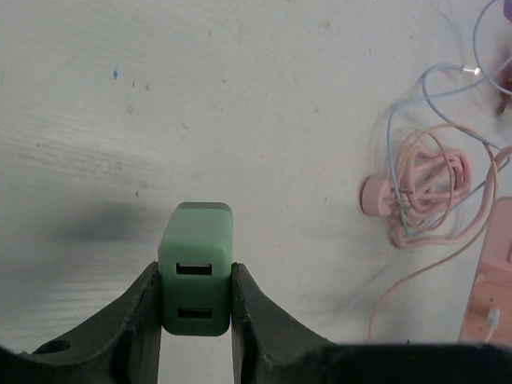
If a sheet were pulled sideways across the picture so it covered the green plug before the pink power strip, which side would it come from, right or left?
left
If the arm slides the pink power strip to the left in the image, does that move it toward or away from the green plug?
toward
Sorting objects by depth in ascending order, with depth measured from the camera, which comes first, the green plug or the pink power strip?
the green plug
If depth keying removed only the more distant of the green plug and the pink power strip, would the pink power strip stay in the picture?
no
